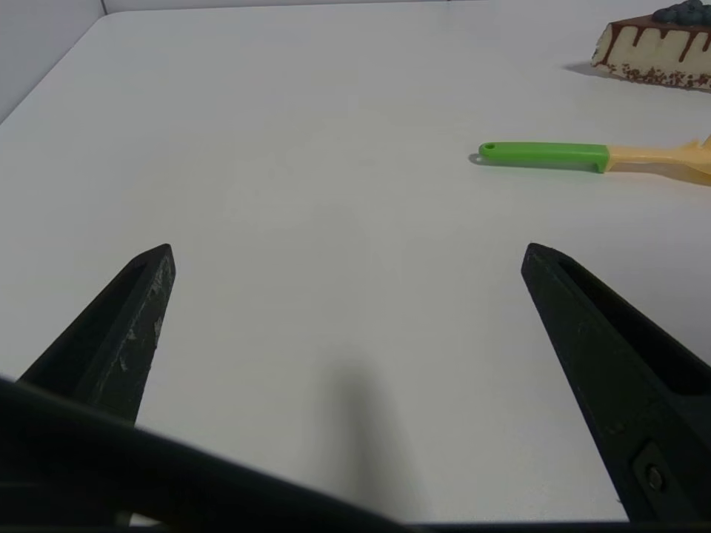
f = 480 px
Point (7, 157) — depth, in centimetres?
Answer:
From the viewpoint of this photo, point (7, 157) is 37.0 centimetres away.
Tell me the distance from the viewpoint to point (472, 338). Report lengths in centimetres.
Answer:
The distance from the camera to point (472, 338) is 26.3 centimetres.
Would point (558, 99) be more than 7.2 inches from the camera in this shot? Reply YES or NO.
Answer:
YES
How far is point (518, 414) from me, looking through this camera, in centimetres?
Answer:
The camera is separated from point (518, 414) by 23.6 centimetres.
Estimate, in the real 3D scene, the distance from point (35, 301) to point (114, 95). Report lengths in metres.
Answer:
In the real scene, point (35, 301) and point (114, 95) are separated by 0.263 metres, point to point.
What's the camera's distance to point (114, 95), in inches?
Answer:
Point (114, 95) has a depth from the camera of 17.6 inches.
